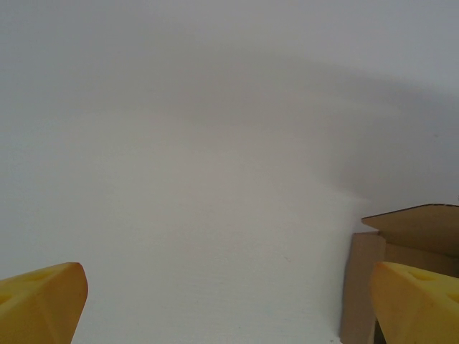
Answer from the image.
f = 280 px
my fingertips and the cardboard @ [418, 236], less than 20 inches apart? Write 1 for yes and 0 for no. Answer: 1
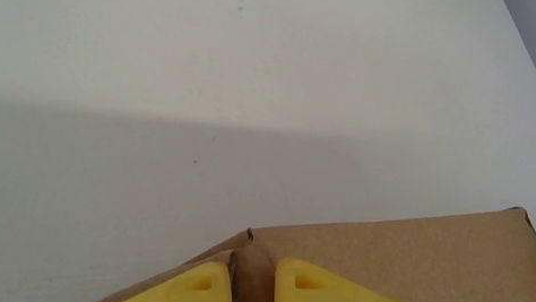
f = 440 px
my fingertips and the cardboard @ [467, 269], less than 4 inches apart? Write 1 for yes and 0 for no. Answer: 1
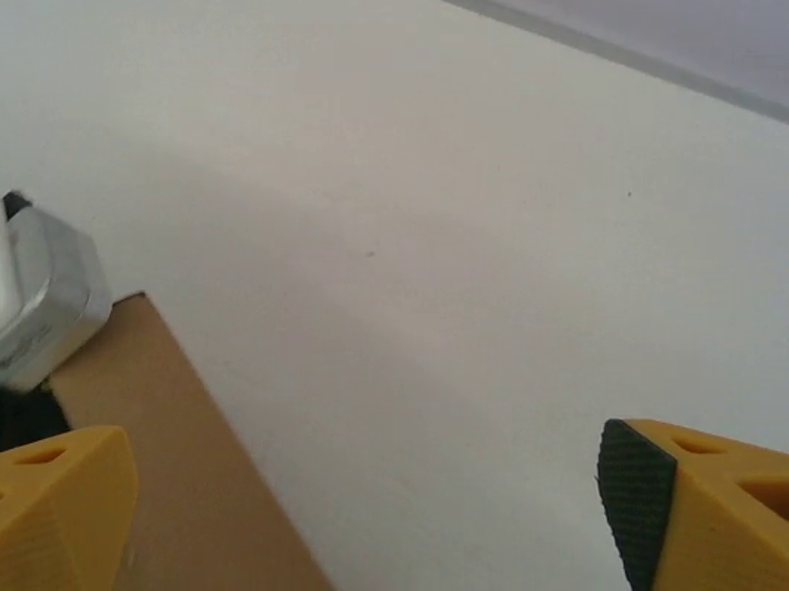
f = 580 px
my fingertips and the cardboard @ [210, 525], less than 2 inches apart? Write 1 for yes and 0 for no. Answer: 0
